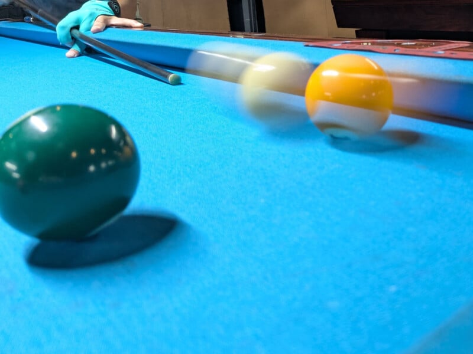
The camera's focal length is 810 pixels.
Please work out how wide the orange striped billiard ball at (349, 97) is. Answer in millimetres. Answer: It's about 55 mm across.
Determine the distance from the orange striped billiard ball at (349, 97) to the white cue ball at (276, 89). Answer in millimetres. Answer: About 165 mm apart.
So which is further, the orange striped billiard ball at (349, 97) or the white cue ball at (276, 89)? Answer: The white cue ball, I'd say.
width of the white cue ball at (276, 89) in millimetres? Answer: 59 mm, roughly.
